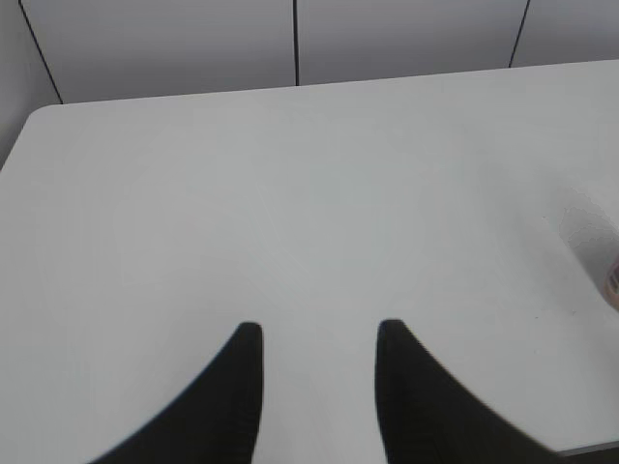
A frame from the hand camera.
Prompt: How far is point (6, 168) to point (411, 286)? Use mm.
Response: 497 millimeters

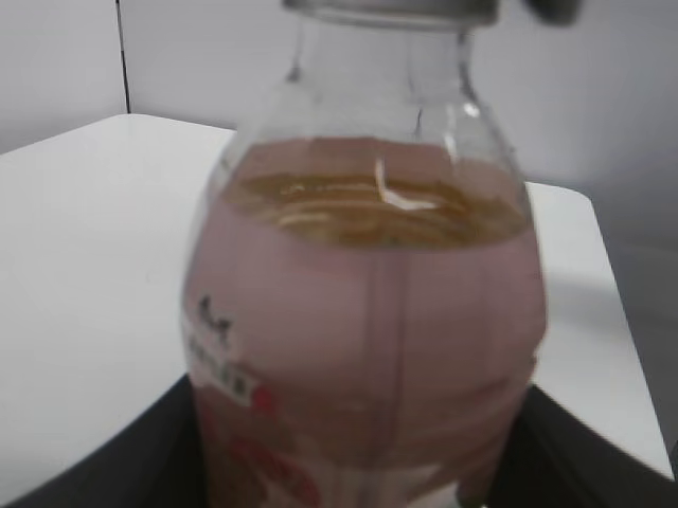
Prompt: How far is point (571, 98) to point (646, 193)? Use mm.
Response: 119 millimeters

